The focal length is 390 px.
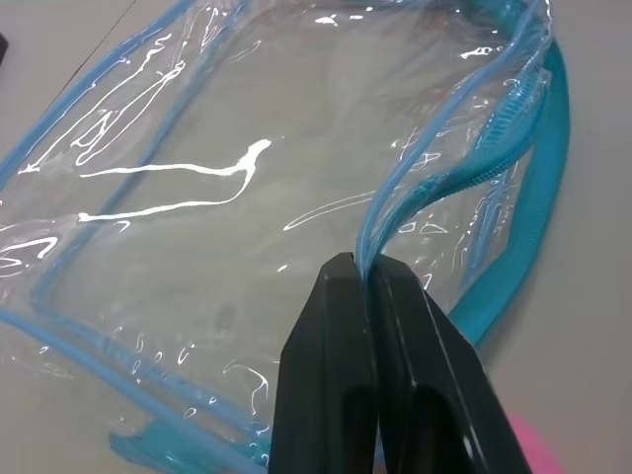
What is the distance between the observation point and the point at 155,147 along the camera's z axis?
0.681 feet

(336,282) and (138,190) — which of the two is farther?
(138,190)

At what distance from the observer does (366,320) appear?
0.217 ft

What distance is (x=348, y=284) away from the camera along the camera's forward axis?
0.074 metres

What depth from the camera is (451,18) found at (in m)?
0.191

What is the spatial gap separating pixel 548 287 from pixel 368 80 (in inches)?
4.73

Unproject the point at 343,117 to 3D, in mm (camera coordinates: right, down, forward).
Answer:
(13, -56, 180)

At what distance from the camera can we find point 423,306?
0.069 meters

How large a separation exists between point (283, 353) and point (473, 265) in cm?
8.9

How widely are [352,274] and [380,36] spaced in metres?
0.164

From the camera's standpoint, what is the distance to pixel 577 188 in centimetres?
14.7

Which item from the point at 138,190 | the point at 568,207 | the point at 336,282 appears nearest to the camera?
the point at 336,282

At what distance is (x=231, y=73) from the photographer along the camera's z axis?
0.723 ft

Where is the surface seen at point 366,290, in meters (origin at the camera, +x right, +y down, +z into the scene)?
(0.010, 0.010, 0.078)

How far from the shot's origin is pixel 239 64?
0.222 meters

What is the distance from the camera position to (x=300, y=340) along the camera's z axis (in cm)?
6.6

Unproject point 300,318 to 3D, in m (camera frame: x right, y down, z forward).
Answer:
(-0.003, 0.015, 0.071)

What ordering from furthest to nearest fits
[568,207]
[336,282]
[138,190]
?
[138,190] > [568,207] > [336,282]

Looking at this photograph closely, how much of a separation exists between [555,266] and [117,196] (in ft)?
0.650

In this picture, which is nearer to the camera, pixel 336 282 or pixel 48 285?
pixel 336 282

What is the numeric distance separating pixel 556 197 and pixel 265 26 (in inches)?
7.37

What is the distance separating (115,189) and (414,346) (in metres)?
0.186
